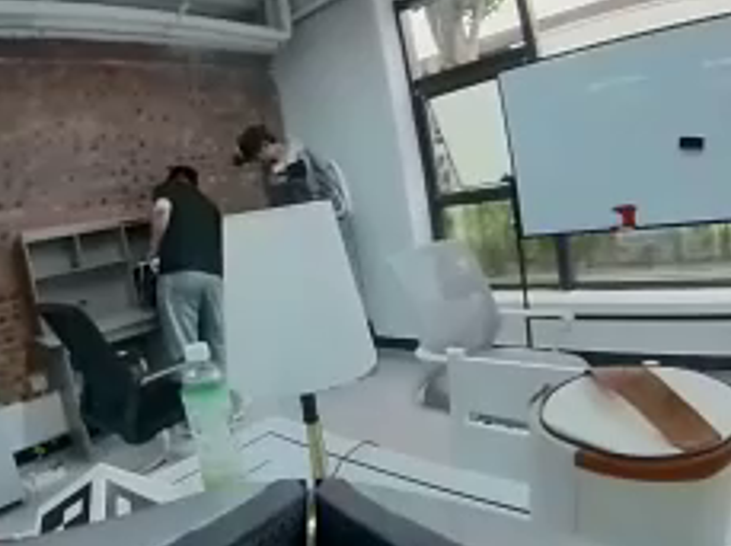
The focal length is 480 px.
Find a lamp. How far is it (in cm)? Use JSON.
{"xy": [298, 336], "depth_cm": 45.2}
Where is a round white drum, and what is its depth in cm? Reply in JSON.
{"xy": [617, 474], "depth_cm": 22.6}
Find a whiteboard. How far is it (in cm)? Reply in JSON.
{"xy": [646, 122], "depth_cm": 189.3}
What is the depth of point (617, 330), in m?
2.396
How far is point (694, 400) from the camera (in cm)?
25.1
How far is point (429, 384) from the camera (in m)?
1.649
